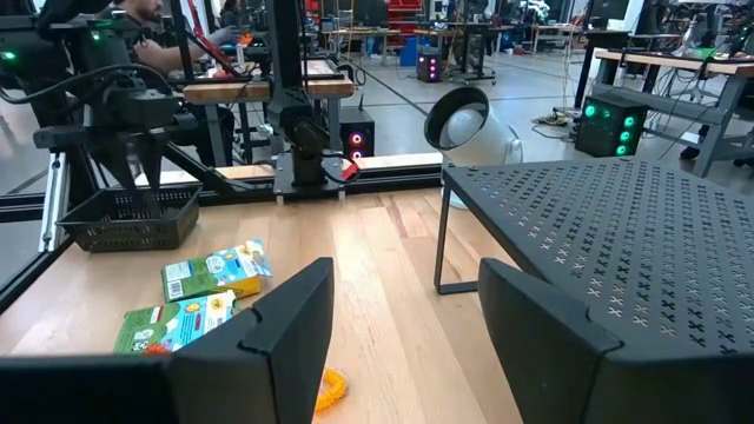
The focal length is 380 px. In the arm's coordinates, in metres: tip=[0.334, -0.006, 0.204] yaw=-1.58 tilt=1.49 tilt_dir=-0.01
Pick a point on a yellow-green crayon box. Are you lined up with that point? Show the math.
Yellow-green crayon box: pixel (233, 269)
Going straight down, the gripper lands: below the picture
Error right in the picture ≈ -0.179 m
Error up in the picture ≈ 0.279 m
Picture right, in the arm's axes = (cos(yaw), sin(yaw)) = (cos(-1.58), sin(-1.58)) = (-0.009, -1.000)
Picture up, in the arm's axes = (-sin(yaw), cos(yaw)) = (1.000, -0.009)
Move = error right · picture right + error up · picture up = -0.179 · (-0.009, -1.000) + 0.279 · (1.000, -0.009) = (0.281, 0.176) m
Target = tip + move = (0.334, -0.006) + (0.281, 0.176) = (0.615, 0.170) m
Distance to move = √(0.281² + 0.176²) = 0.332 m
Lined up (within 0.02 m)? 0.332 ≥ 0.02, so no
